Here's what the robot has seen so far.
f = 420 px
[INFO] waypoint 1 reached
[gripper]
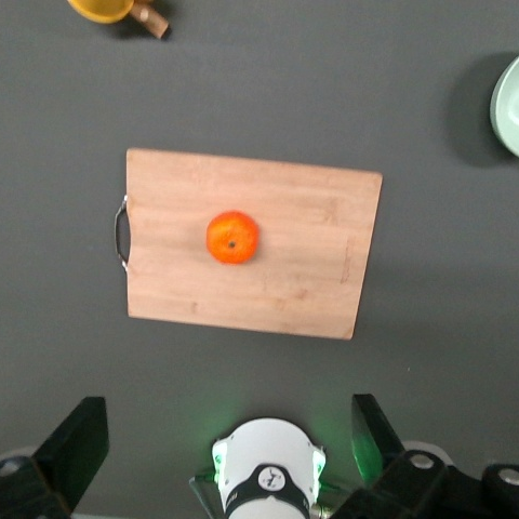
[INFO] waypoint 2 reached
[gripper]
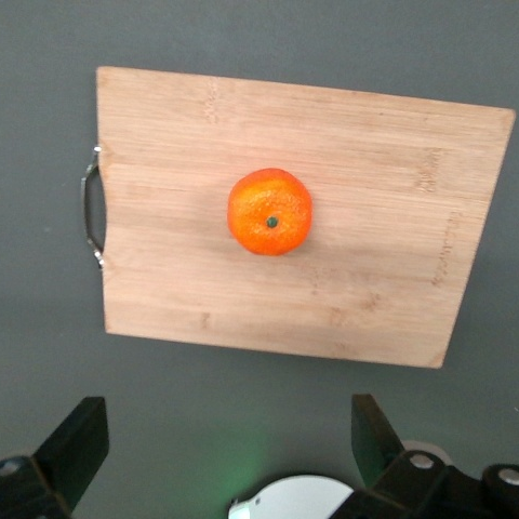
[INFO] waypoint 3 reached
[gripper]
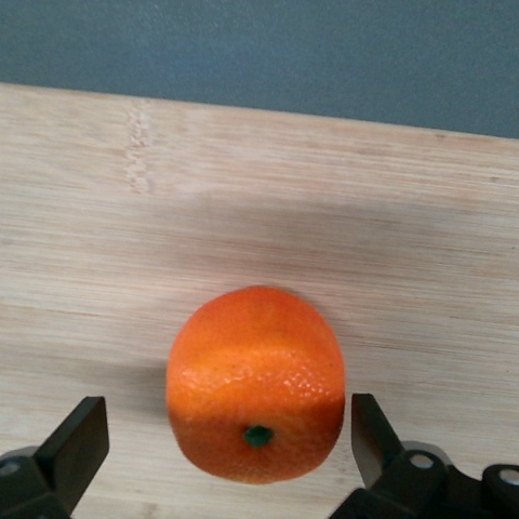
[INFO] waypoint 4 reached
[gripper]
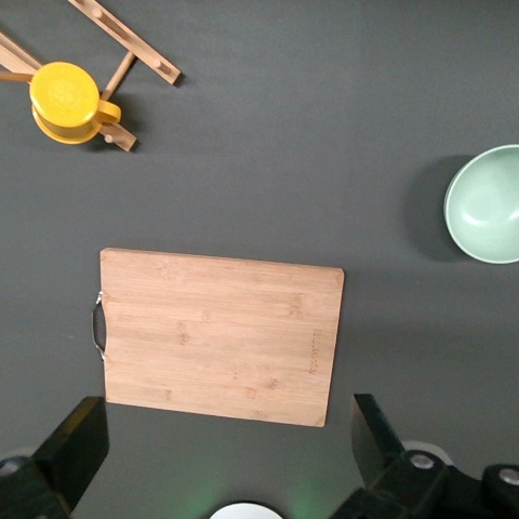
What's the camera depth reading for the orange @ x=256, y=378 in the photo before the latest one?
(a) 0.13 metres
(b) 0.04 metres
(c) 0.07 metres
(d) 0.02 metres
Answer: a
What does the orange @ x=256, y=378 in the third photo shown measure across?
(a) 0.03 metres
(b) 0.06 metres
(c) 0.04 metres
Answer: b
